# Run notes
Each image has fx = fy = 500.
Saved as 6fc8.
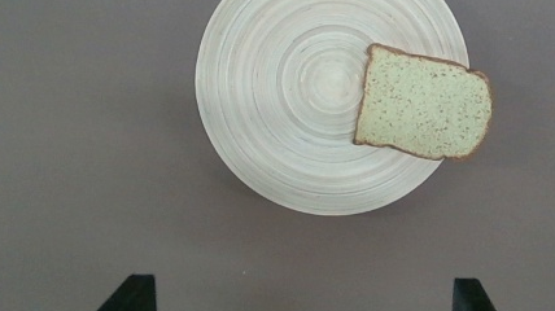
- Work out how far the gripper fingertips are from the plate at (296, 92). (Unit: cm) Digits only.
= 42.2
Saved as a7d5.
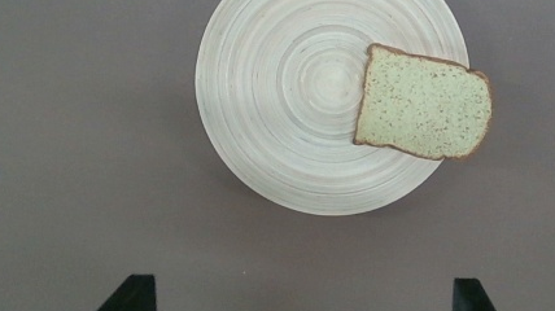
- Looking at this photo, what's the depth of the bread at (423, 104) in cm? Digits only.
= 54.4
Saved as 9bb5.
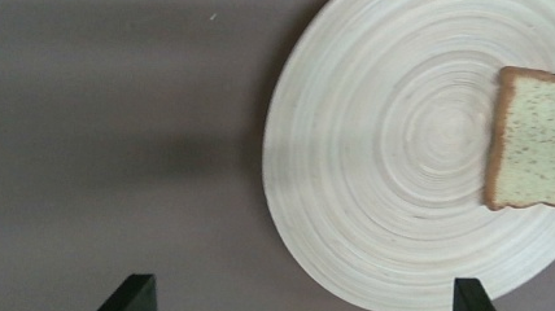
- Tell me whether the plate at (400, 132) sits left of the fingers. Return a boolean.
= False
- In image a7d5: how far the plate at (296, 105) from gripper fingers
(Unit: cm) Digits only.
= 42.3
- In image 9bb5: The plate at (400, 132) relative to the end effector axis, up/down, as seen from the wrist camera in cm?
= up by 1.7
